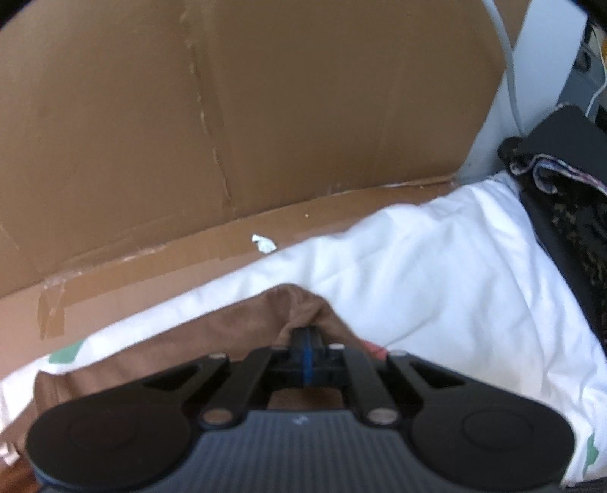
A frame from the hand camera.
Measured from the camera, point (445, 117) sits behind the brown garment near (242, 322) by 3.1 cm.
The camera is separated from the cardboard wall near (265, 113) by 14.9 cm.
The white sheet near (436, 273) lies at roughly 16.5 cm from the camera.
The estimated distance from the brown garment near (242, 322) to the cardboard wall near (265, 113) is 12.3 cm.
Between point (177, 85) and point (488, 249), the object deeper in the scene is point (488, 249).
From the lens, point (205, 273) is about 19.8 cm away.
